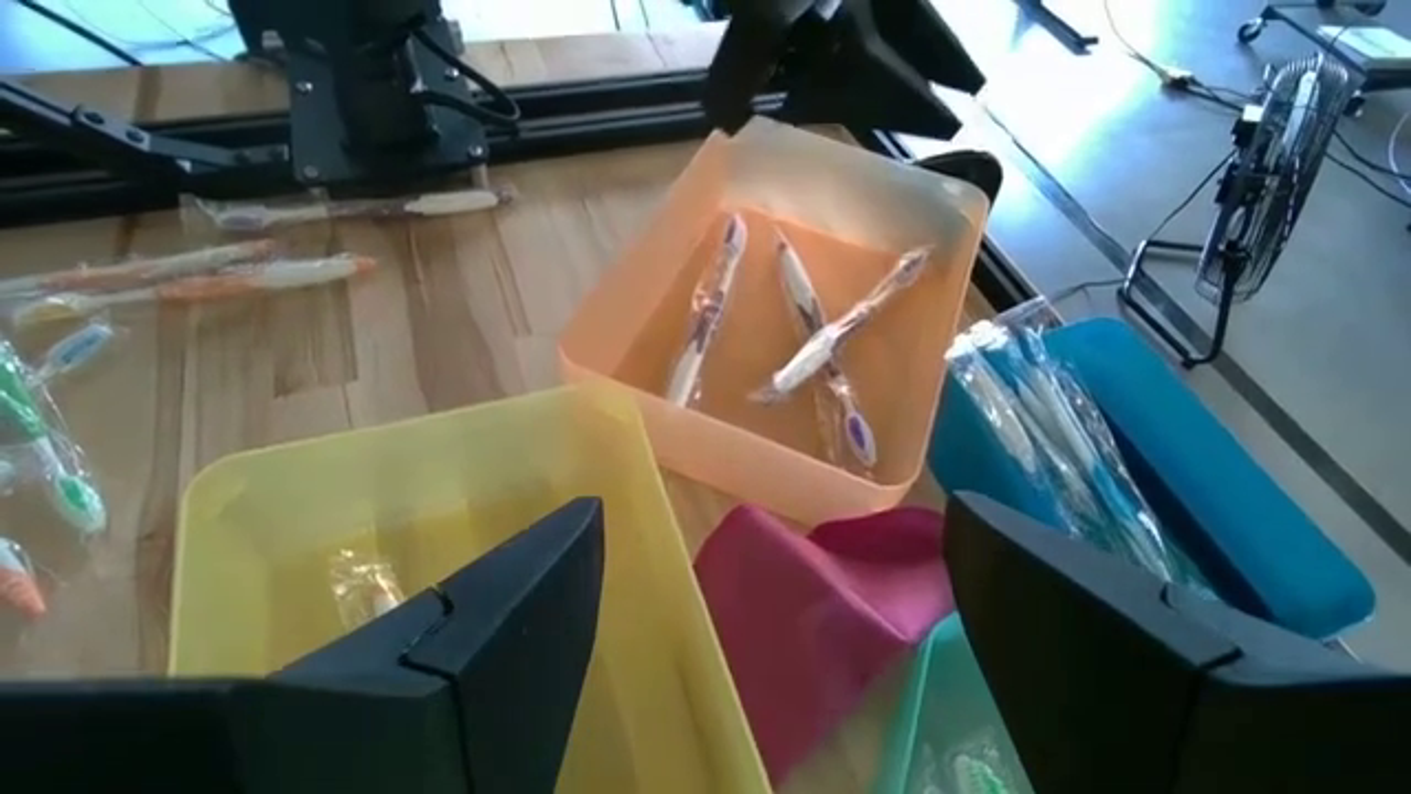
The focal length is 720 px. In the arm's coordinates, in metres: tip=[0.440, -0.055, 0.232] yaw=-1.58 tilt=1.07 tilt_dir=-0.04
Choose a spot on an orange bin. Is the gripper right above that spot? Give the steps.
Orange bin: at (785, 331)
Where the gripper would land: below the picture
Offset right in the picture ≈ 0.043 m
Offset up in the picture ≈ 0.268 m
Picture right, in the arm's axes = (cos(yaw), sin(yaw)) = (cos(-1.58), sin(-1.58)) = (-0.009, -1.000)
Picture up, in the arm's axes = (-sin(yaw), cos(yaw)) = (1.000, -0.009)
Move = offset right * picture right + offset up * picture up = 0.043 * (-0.009, -1.000) + 0.268 * (1.000, -0.009) = (0.268, -0.045) m
Target = tip + move = (0.440, -0.055) + (0.268, -0.045) = (0.708, -0.100) m
Length of the move = sqrt(0.268^2 + (-0.045)^2) = 0.272 m
Lined up (within 0.02 m)? 0.272 >= 0.02, so no
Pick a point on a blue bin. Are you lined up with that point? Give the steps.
Blue bin: at (1059, 451)
Where the gripper would land: below the picture
Offset right in the picture ≈ 0.168 m
Offset up in the picture ≈ 0.153 m
Picture right, in the arm's axes = (cos(yaw), sin(yaw)) = (cos(-1.58), sin(-1.58)) = (-0.009, -1.000)
Picture up, in the arm's axes = (-sin(yaw), cos(yaw)) = (1.000, -0.009)
Move = offset right * picture right + offset up * picture up = 0.168 * (-0.009, -1.000) + 0.153 * (1.000, -0.009) = (0.151, -0.169) m
Target = tip + move = (0.440, -0.055) + (0.151, -0.169) = (0.591, -0.224) m
Length of the move = sqrt(0.151^2 + (-0.169)^2) = 0.227 m
Lined up (within 0.02 m)? 0.227 >= 0.02, so no
